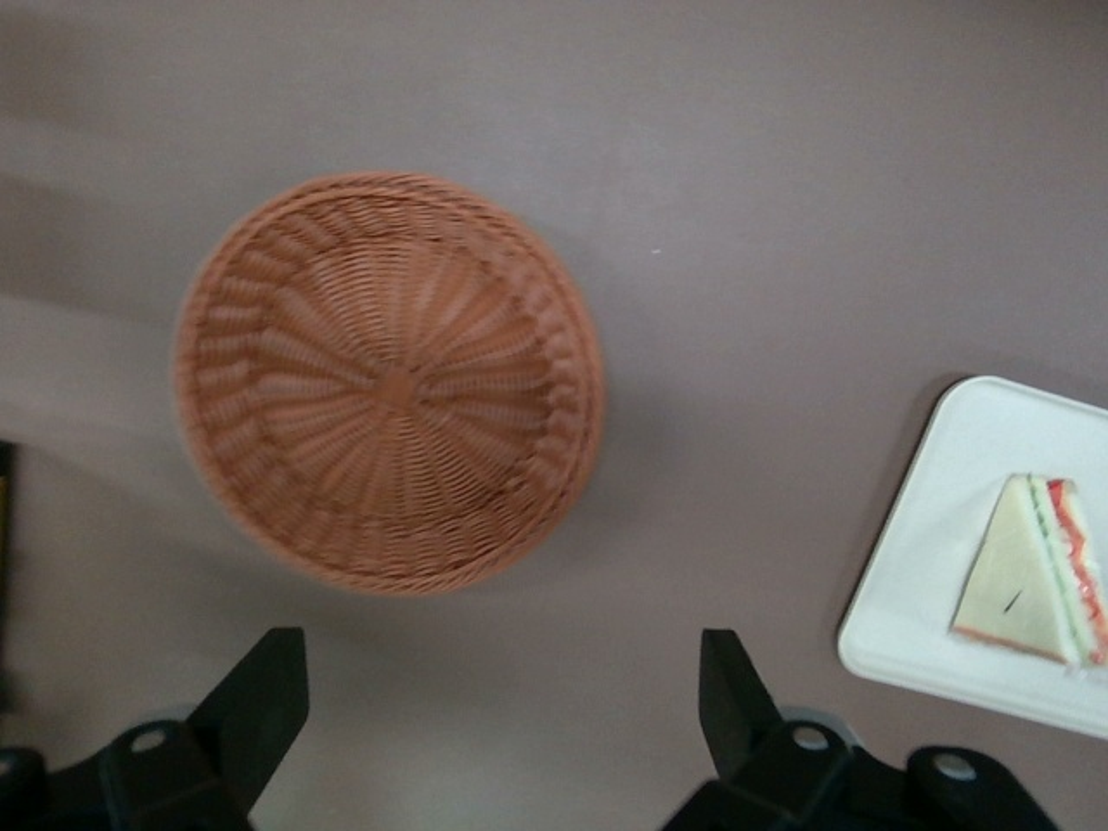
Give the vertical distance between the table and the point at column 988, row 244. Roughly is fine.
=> Its height is 0 centimeters.
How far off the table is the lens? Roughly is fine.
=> It's 50 centimeters up.
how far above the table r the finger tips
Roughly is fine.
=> I'd estimate 36 centimeters.
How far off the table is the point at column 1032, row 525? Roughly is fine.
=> Its height is 3 centimeters.
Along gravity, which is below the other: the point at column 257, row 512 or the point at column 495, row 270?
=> The point at column 495, row 270 is lower.
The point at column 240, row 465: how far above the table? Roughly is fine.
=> Its height is 3 centimeters.
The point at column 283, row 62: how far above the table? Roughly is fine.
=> Its height is 0 centimeters.
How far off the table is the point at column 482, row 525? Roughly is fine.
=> It's 3 centimeters up.
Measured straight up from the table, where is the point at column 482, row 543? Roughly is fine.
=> Its height is 4 centimeters.
